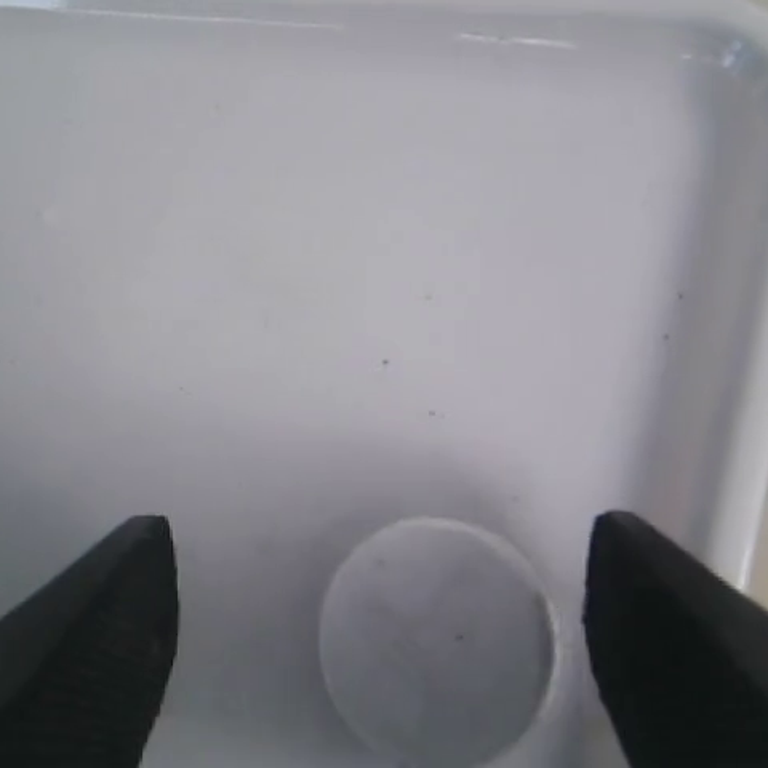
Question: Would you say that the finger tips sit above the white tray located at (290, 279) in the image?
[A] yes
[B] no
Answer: B

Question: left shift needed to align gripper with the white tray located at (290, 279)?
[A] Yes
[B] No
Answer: A

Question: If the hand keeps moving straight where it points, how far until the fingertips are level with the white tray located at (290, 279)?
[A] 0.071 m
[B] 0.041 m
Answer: A

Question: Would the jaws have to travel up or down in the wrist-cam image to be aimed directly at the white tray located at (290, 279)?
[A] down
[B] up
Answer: B

